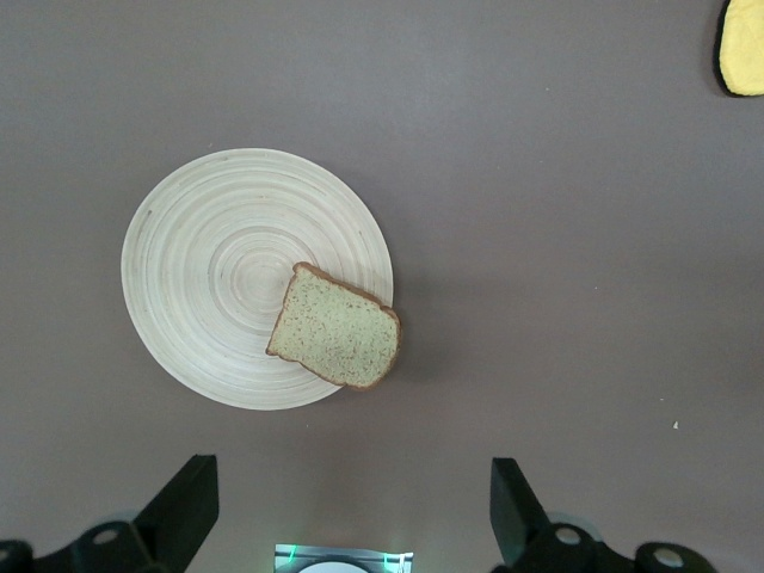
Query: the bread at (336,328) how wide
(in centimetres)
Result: Just about 14cm.
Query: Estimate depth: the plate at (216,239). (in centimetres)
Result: About 52cm.
